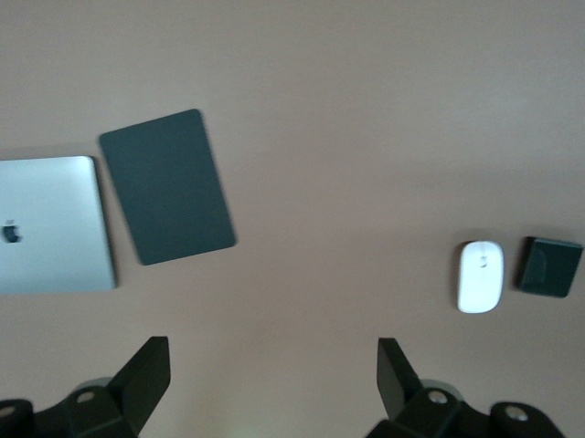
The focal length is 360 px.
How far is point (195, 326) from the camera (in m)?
0.574
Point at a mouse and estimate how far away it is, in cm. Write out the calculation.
Location: (480, 276)
Endpoints: (458, 277), (503, 277)
Apparent span = 503 - 458 = 45 px
Real span: about 6.3 cm
Distance = focal length * real span / apparent span = 360 * 6.3 / 45 = 50.4 cm
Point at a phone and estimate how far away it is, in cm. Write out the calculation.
Location: (547, 266)
Endpoints: (542, 295), (554, 240)
Apparent span = sqrt((554 - 542)^2 + (295 - 240)^2) = 56 px
Real span: about 8.4 cm
Distance = focal length * real span / apparent span = 360 * 8.4 / 56 = 54.0 cm
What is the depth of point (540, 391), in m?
0.571
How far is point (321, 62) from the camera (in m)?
0.480
